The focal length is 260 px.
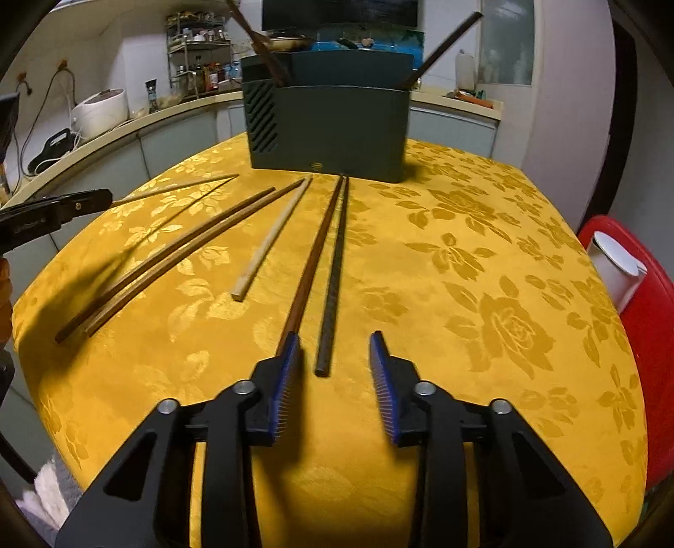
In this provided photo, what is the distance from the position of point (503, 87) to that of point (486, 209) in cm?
85.7

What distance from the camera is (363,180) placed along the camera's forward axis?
0.293 metres

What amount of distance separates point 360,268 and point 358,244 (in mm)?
28

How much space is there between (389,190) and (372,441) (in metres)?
0.250

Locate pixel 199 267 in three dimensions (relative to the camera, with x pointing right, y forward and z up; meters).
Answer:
(-0.101, 0.175, 0.007)

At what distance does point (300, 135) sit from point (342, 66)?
10.7 cm

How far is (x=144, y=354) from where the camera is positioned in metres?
0.117

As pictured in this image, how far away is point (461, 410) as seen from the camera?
0.061 m

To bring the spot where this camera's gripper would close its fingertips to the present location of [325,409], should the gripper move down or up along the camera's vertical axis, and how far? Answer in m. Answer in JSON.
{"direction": "down", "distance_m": 0.023}

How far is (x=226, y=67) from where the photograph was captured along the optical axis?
1.067m

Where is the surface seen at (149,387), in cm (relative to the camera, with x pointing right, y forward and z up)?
(-9.9, 10.3, -6.0)

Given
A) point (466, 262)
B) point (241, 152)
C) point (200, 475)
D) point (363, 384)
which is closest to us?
point (200, 475)

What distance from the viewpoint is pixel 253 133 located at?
29.4 centimetres

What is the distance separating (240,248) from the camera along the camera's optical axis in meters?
0.190

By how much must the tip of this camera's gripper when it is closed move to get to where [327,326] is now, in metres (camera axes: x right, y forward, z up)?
(-0.005, 0.008, 0.009)

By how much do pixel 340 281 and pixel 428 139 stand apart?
911mm

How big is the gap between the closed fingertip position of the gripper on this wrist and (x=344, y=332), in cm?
1.1

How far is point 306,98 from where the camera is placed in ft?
0.799

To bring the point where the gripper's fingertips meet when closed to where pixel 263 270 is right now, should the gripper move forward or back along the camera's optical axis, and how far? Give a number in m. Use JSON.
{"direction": "forward", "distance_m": 0.044}

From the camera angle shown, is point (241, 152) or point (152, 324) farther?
point (241, 152)

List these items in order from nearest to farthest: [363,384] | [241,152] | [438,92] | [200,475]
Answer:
1. [200,475]
2. [363,384]
3. [241,152]
4. [438,92]

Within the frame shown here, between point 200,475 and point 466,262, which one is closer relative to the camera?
point 200,475

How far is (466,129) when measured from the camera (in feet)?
2.470

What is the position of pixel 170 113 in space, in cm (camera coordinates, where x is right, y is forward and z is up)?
(-61.3, 67.9, 60.9)

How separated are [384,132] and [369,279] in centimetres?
18.3

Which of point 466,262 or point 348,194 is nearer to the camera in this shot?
point 466,262

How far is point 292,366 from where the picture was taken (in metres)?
0.099
